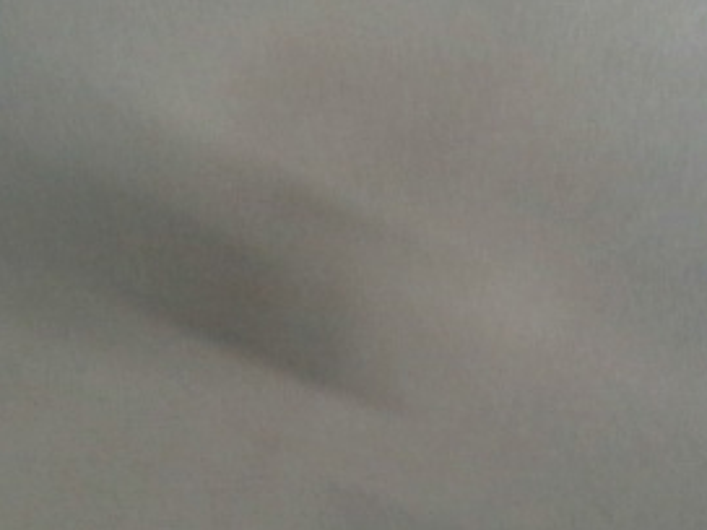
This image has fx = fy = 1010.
1. If I'm looking through this camera, how far away is the surface at x=136, y=159? I need it in inches. No need to be exact. Leave out the unit.
8
2. If I'm looking through this camera, how far away is the surface at x=419, y=385? I need it in inches. No need to be exact. Leave out the unit.
8
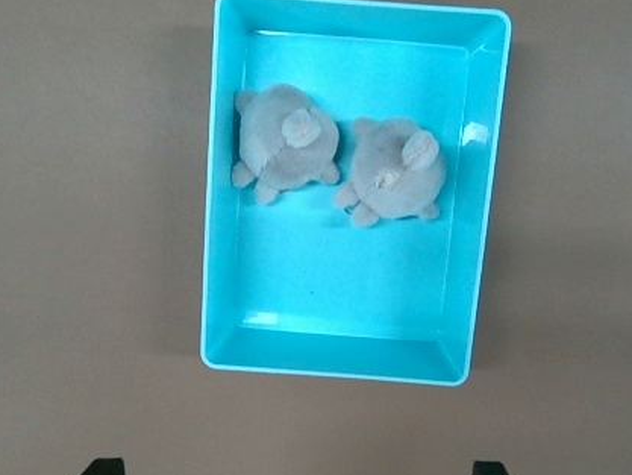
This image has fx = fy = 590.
3. If I'm looking through this camera, how far away is the surface at x=614, y=472? I need it in inches. No need to be exact. Leave out the unit.
25
4. If I'm looking through this camera, how far away is the surface at x=337, y=84? I need it in inches. No need to be exact. Leave out the unit.
23
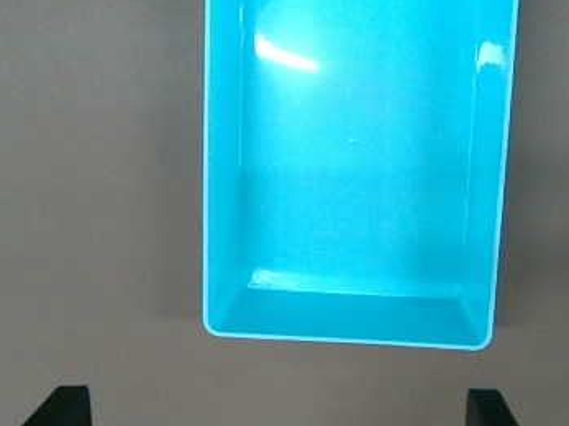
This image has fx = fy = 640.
5. If I'm looking through this camera, how far away is the surface at x=95, y=420? I need it in inches. No need to be exact. Leave out the unit.
27
6. If I'm looking through this camera, how far away is the surface at x=409, y=218? I need it in inches. No need to be exact. Leave out the unit.
24
